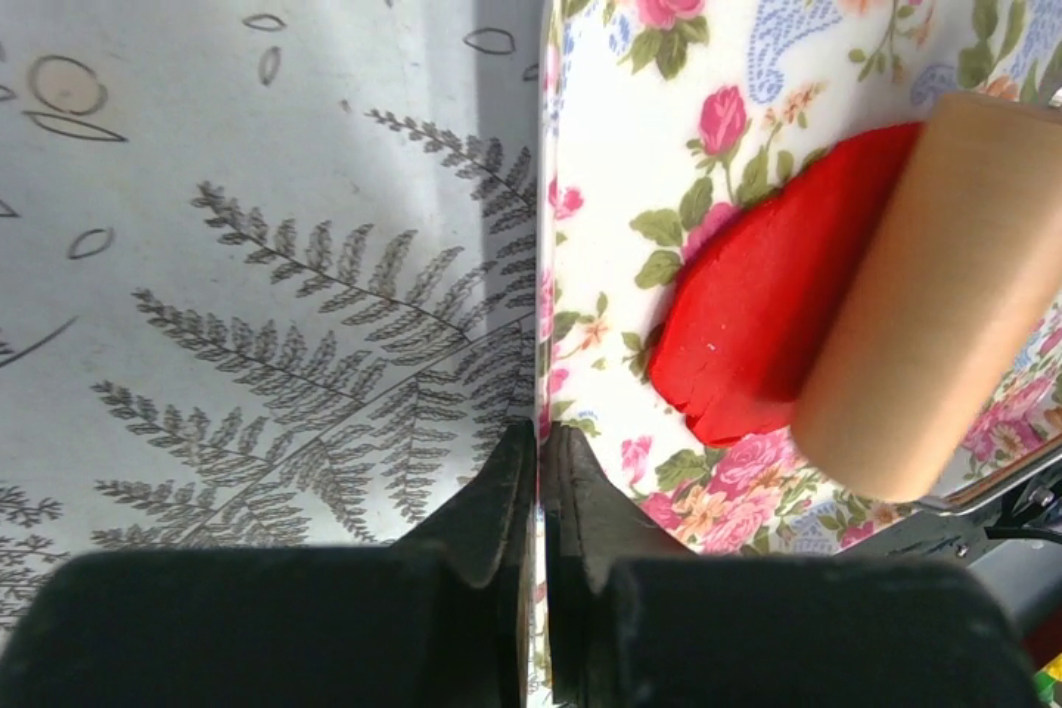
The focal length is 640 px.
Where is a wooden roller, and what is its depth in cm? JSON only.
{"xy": [1017, 177], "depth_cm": 12.3}
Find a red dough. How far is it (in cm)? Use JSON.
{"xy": [764, 280], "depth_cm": 15.5}
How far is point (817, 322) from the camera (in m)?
0.174
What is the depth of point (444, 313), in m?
0.126
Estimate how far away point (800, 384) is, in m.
0.186
